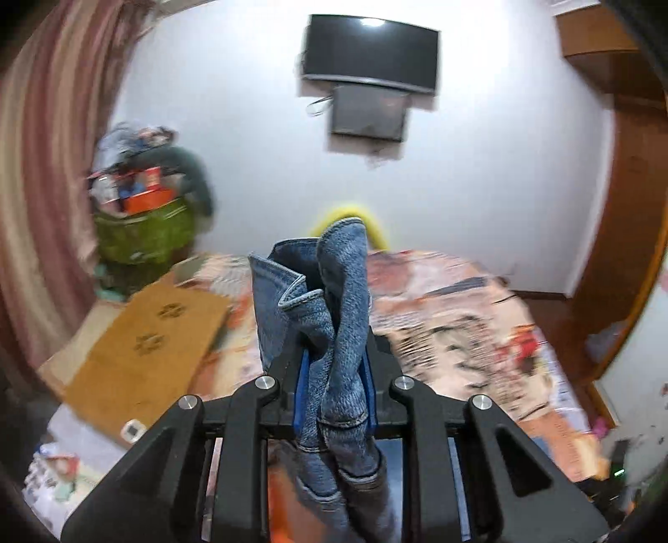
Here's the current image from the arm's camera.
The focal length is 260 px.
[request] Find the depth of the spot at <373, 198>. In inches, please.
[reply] Roughly 57 inches.
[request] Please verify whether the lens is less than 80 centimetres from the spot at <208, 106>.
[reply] No.
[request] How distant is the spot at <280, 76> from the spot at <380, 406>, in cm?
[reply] Roughly 157 centimetres.
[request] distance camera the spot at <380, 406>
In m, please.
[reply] Roughly 0.07 metres.
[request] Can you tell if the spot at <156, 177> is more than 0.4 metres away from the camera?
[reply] Yes.
